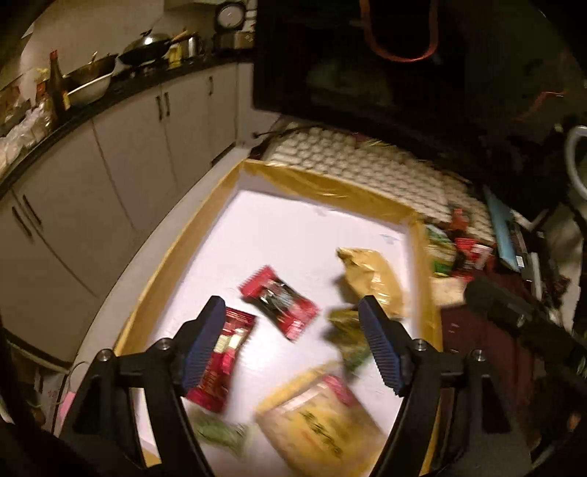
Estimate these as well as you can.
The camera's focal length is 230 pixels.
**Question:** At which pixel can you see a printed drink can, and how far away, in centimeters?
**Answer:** not visible

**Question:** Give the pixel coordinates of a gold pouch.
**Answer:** (371, 279)

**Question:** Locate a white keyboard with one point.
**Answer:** (360, 165)

